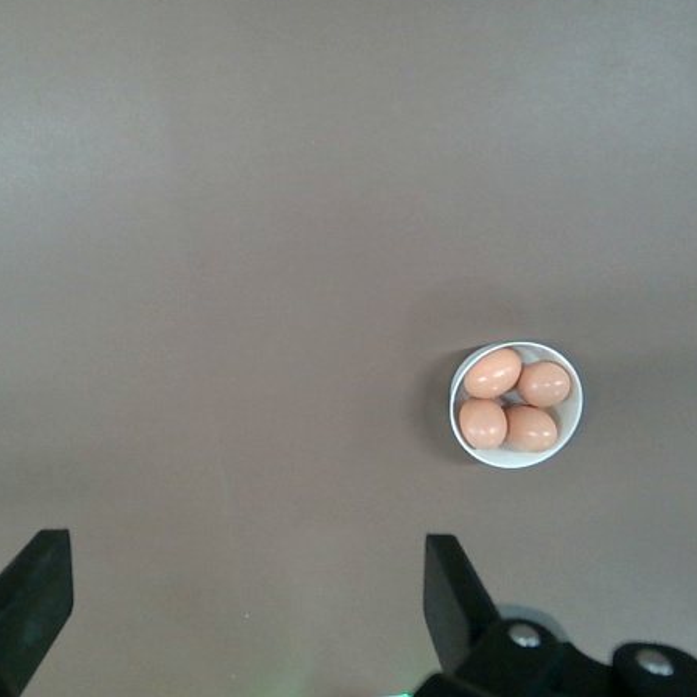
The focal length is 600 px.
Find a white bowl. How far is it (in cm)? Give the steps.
Location: (567, 411)
Endpoints: (450, 404), (582, 404)
Apparent size = 582 - 450 = 132 px
Real size ≈ 11.6 cm
Depth = focal length * real size / apparent size = 600 * 11.6 / 132 = 52.7 cm
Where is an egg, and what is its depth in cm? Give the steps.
Location: (495, 372)
Endpoints: (470, 393), (519, 356)
Apparent size = sqrt((519 - 470)^2 + (393 - 356)^2) = 61 px
Real size ≈ 5.4 cm
Depth = focal length * real size / apparent size = 600 * 5.4 / 61 = 53.1 cm
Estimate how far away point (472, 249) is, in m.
0.547
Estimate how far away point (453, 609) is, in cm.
11.9
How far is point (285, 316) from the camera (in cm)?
56.1
